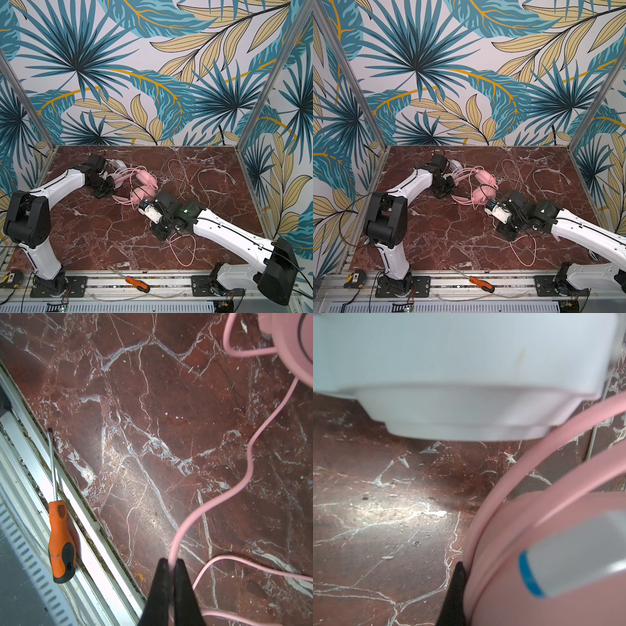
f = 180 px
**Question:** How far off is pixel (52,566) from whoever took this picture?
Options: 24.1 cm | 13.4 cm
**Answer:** 24.1 cm

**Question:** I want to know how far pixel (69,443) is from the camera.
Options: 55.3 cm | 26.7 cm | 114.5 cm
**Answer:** 26.7 cm

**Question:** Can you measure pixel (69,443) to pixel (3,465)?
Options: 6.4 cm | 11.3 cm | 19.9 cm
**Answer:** 11.3 cm

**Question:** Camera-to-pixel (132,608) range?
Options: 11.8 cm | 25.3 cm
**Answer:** 25.3 cm

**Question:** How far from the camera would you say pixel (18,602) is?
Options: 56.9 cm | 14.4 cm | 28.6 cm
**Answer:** 28.6 cm

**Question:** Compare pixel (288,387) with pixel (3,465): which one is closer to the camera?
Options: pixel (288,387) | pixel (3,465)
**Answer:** pixel (288,387)

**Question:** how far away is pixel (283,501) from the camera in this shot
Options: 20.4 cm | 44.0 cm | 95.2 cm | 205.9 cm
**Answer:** 20.4 cm

